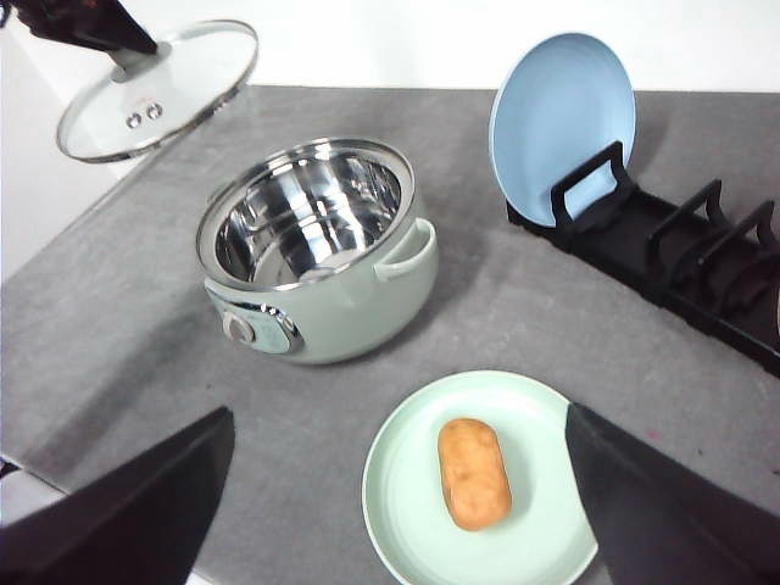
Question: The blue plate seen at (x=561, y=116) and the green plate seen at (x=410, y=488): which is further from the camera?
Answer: the blue plate

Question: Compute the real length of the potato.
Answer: around 0.086 m

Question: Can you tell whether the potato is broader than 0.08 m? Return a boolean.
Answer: false

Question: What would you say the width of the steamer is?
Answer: around 0.222 m

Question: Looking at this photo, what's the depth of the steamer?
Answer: around 0.663 m

